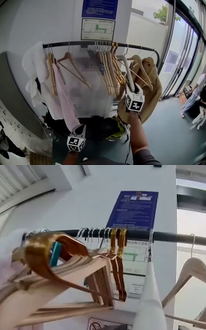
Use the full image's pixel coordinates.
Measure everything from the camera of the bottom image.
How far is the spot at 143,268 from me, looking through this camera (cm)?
approximately 53.4 centimetres
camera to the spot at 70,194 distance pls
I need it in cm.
approximately 124.1 centimetres
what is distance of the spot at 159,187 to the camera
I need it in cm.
approximately 83.9 centimetres
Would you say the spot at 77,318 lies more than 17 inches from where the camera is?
yes
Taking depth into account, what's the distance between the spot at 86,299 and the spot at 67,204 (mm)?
approximately 921 millimetres
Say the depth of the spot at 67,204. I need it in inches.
approximately 45.4 inches
